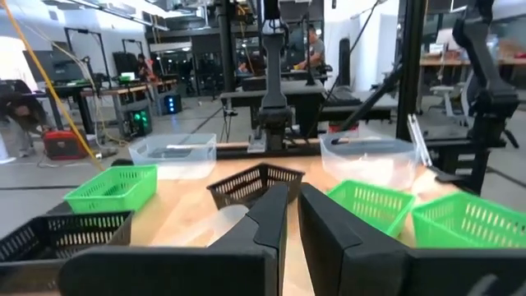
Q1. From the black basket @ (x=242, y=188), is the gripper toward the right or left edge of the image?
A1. right

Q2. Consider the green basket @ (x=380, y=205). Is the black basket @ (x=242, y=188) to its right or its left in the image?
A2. left

